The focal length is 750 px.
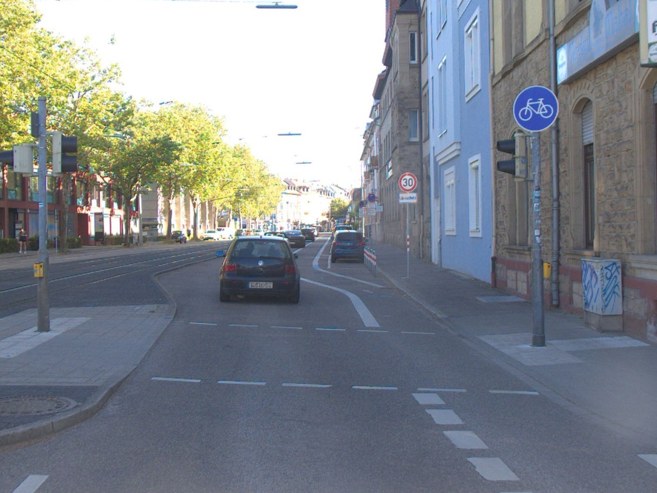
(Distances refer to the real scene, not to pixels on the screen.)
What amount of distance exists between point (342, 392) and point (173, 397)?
64.5 inches

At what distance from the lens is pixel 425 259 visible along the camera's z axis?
113 ft

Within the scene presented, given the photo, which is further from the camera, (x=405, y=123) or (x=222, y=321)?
(x=405, y=123)

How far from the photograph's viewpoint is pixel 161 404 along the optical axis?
268 inches

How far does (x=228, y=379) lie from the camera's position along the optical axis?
813 cm

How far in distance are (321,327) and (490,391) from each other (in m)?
5.02

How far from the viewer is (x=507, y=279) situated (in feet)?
60.0

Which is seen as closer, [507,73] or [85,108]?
[507,73]

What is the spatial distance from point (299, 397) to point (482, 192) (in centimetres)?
1502

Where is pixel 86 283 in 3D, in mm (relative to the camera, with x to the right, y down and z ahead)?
(-6738, 981, 20794)

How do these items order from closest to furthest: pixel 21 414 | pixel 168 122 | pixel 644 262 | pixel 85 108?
pixel 21 414, pixel 644 262, pixel 85 108, pixel 168 122

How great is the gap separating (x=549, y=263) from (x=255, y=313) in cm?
581

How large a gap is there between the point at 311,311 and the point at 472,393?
7.45 m

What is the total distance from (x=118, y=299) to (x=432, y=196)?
63.2 feet

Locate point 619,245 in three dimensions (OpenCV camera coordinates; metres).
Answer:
(4.45, -0.01, 11.60)

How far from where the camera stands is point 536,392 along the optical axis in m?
7.48

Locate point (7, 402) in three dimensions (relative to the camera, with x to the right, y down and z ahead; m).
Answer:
(-2.73, 1.26, 6.35)

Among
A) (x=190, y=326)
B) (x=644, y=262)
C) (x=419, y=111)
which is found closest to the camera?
(x=644, y=262)

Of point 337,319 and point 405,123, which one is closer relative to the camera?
point 337,319

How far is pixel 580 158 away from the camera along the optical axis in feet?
44.7

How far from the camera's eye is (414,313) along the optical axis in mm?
14802

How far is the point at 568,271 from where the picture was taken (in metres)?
14.0

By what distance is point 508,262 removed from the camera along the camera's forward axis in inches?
722
